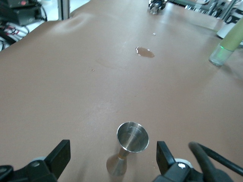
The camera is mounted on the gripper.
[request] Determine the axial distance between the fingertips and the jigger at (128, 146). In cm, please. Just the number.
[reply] 5.8
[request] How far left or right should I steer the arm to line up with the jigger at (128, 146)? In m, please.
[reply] 0.019 to the right
